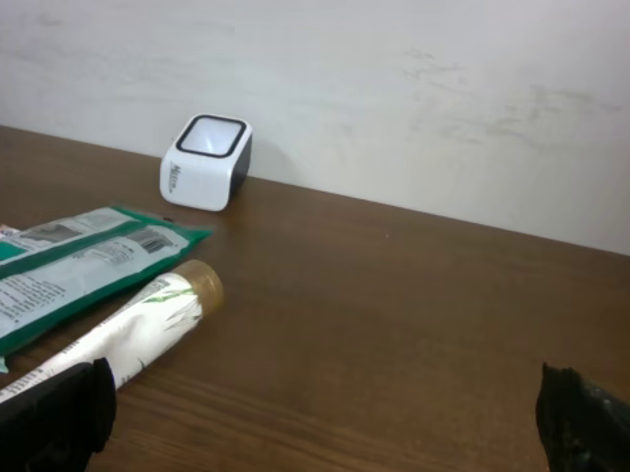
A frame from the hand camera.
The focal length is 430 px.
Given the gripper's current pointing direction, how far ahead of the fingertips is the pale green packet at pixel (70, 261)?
20.9 cm
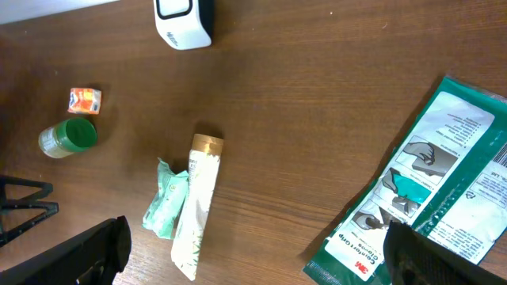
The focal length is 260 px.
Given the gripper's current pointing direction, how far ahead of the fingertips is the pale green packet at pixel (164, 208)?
24.5 cm
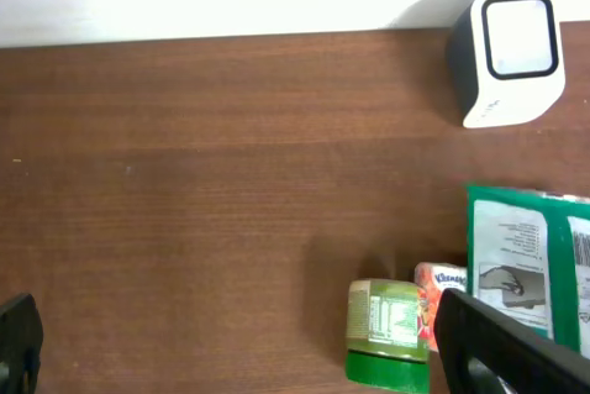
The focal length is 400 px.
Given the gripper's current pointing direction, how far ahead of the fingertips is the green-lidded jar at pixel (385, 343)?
15.4 cm
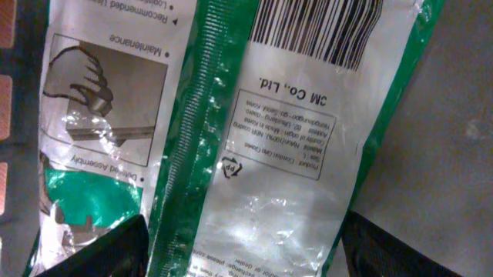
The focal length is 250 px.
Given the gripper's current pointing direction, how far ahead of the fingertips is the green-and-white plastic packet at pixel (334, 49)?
1.4 cm
